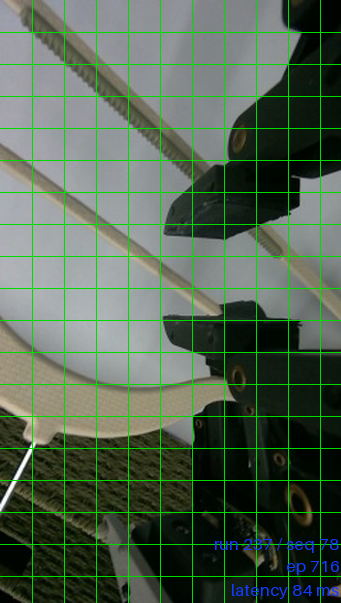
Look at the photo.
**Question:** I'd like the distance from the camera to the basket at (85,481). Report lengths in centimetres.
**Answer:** Maybe 27 centimeters.

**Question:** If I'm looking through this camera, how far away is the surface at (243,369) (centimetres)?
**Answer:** Approximately 7 centimeters.

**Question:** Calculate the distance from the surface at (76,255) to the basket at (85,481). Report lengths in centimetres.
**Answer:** Around 20 centimeters, point to point.

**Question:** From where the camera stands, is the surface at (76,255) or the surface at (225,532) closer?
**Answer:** The surface at (225,532), I think.

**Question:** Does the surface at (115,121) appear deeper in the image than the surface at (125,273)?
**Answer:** No

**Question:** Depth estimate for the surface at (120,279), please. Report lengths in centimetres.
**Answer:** About 27 centimeters.

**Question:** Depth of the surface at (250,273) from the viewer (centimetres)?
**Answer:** It's roughly 24 centimeters from the lens.

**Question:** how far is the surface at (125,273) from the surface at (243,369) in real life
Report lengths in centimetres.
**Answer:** I'd say 21 centimeters.

